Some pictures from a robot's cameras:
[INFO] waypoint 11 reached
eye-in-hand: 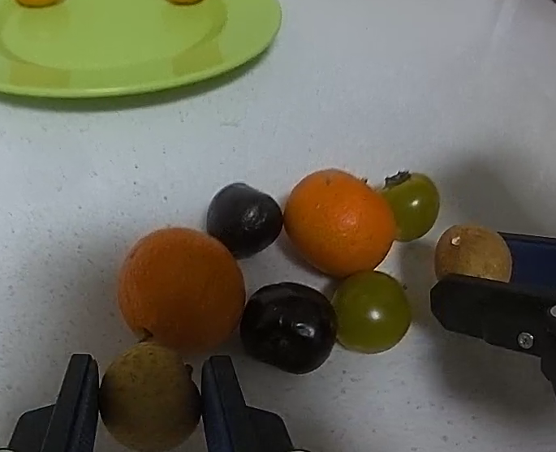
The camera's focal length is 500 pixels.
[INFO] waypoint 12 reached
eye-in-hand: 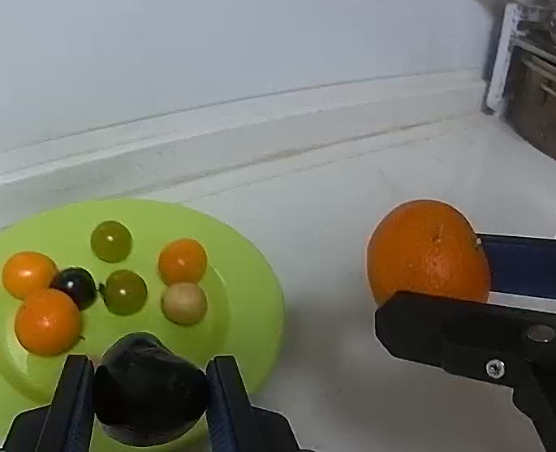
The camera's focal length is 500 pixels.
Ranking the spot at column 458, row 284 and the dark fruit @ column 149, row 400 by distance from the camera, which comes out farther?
spot at column 458, row 284
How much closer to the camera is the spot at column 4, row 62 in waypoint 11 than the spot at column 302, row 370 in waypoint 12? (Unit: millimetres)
62
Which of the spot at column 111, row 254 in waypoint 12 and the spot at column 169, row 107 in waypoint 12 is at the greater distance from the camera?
spot at column 169, row 107 in waypoint 12
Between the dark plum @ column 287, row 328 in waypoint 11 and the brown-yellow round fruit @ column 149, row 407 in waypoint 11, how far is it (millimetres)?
53
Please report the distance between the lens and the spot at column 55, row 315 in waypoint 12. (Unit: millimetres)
250
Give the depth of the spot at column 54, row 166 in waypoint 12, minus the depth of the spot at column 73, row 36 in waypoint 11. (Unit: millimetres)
97
